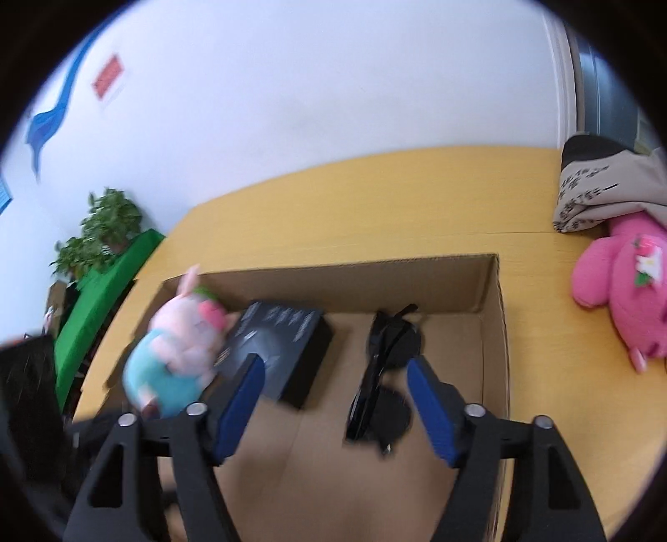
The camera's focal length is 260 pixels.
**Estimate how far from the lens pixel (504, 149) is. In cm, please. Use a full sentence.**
Pixel (504, 149) sits 48.9 cm from the camera.

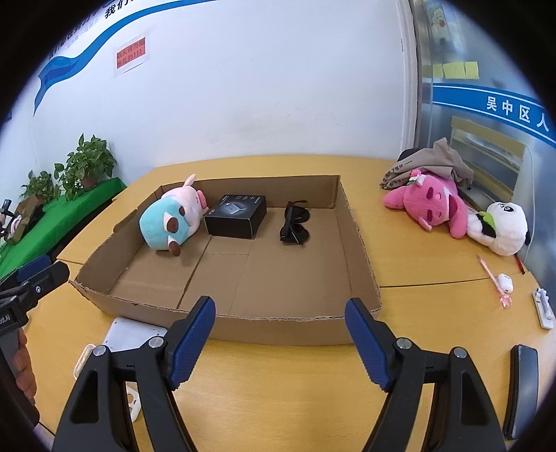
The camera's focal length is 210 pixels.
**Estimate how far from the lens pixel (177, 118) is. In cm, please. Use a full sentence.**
Pixel (177, 118) sits 85.4 cm from the camera.

